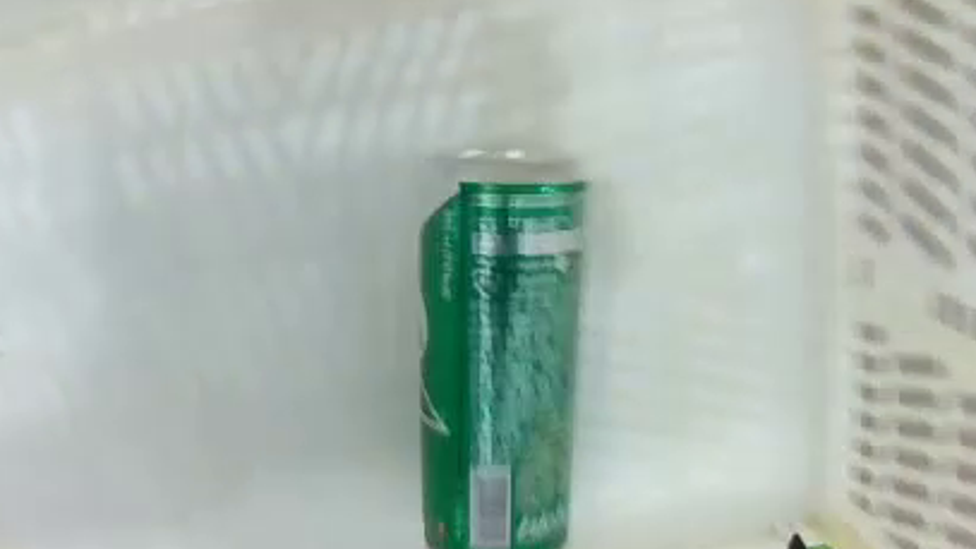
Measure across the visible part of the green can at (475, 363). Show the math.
Physical size ~ 5.1 cm
Edge pixels: (421, 362), (576, 367)
Size in the image = sqrt((576 - 421)**2 + (367 - 362)**2) = 155 px
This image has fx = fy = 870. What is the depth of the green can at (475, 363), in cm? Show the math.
Depth = focal length * physical size / size in the image = 870 * 5.1 / 155 = 28.6 cm
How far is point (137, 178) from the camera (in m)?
0.272
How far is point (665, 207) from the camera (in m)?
0.299
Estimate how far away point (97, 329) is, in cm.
28.8
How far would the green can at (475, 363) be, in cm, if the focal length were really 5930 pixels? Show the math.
Depth = focal length * physical size / size in the image = 5930 * 5.1 / 155 = 195.1 cm
